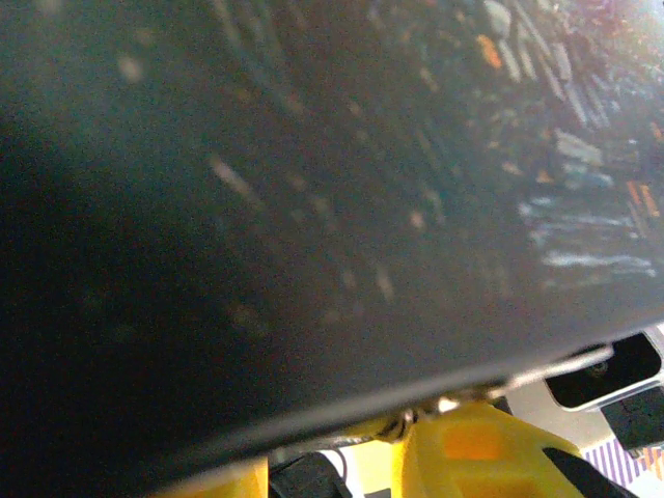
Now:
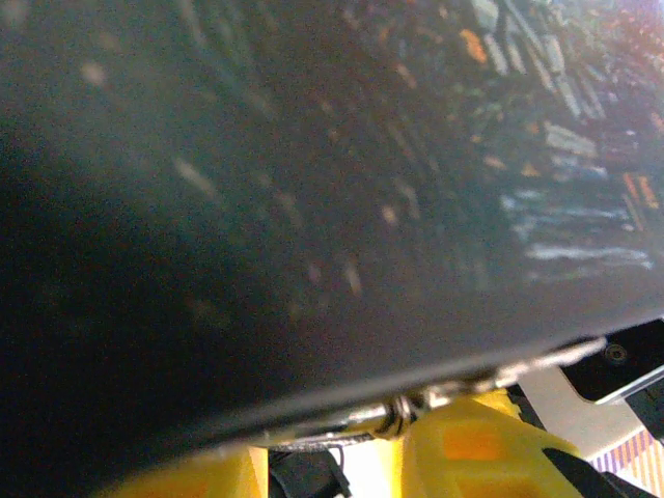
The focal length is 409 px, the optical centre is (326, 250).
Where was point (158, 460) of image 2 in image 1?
on the gripper
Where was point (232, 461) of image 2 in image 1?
moved
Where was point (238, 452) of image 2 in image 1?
moved
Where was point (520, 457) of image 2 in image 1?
on the gripper
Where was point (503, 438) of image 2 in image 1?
on the gripper
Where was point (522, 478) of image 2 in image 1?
on the gripper
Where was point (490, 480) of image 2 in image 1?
on the gripper
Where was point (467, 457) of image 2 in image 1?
on the gripper
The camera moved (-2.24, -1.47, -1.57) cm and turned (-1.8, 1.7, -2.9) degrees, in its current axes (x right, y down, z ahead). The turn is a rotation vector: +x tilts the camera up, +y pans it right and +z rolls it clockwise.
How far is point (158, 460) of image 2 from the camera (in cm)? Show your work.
Same point in image 1: it moves with the camera, so can't triangulate
Depth by eye: about 5.1 cm
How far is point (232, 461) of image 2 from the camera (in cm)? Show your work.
Same point in image 1: it moved, so can't triangulate
Depth by eye: about 5.9 cm
